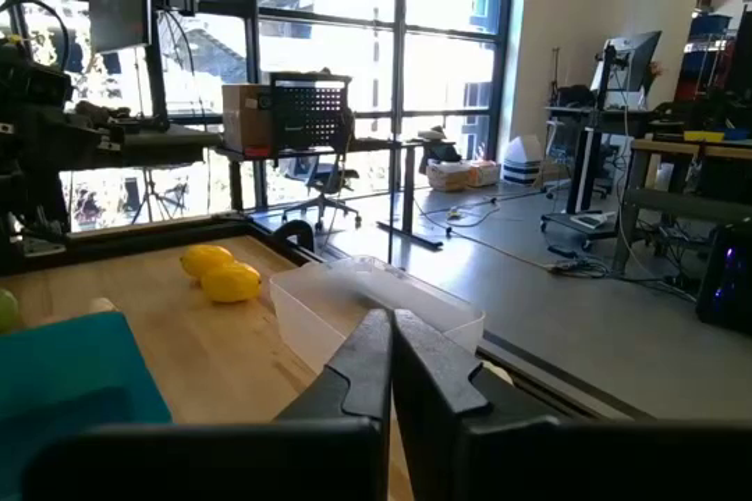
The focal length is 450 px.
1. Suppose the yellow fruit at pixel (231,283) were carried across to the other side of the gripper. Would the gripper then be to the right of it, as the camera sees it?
No
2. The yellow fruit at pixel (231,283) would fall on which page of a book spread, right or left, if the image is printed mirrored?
Right
